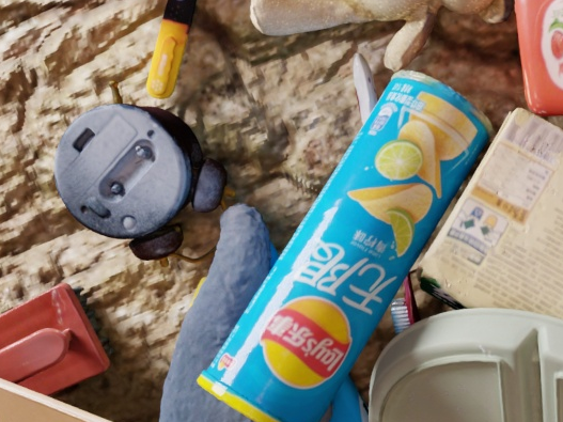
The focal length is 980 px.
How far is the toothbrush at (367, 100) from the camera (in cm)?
61.5
